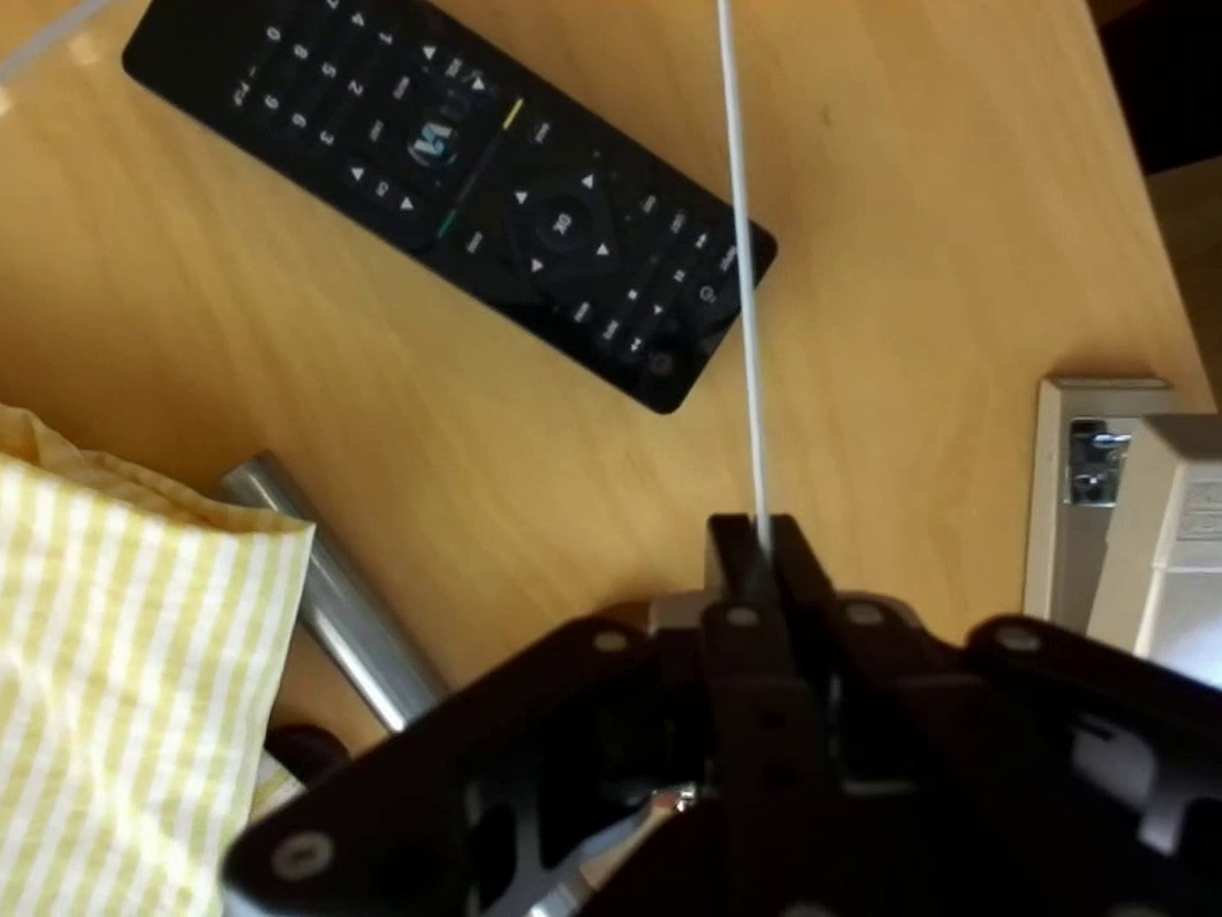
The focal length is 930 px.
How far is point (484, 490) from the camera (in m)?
0.272
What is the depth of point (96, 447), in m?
0.268
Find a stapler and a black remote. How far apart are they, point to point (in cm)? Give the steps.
Stapler: pixel (1194, 535), depth ≈ 22.4 cm
Black remote: pixel (481, 191), depth ≈ 23.8 cm
Gap across the image ≈ 19.3 cm
Depth gap = 23.8 - 22.4 = 1.4 cm
Straight-line distance = √(gap across the image² + depth gap²) = √(19.3² + 1.4²) = 19.4 cm
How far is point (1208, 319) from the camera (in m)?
1.087
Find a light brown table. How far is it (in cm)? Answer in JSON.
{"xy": [912, 319], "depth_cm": 27.2}
